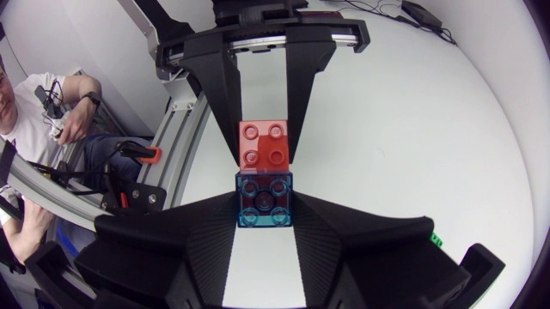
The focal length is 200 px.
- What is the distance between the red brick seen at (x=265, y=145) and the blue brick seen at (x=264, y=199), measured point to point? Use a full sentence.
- The straight-line distance between the red brick seen at (x=265, y=145) and the blue brick seen at (x=264, y=199) is 3.7 centimeters.
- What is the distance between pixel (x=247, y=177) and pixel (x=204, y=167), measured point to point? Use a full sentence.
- The straight-line distance between pixel (x=247, y=177) and pixel (x=204, y=167) is 22.3 centimeters.
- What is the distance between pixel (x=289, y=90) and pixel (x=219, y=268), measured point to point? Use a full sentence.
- The straight-line distance between pixel (x=289, y=90) and pixel (x=219, y=268) is 10.1 centimeters.
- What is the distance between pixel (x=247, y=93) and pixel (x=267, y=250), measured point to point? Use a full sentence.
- The straight-line distance between pixel (x=247, y=93) and pixel (x=267, y=250) is 29.7 centimeters.
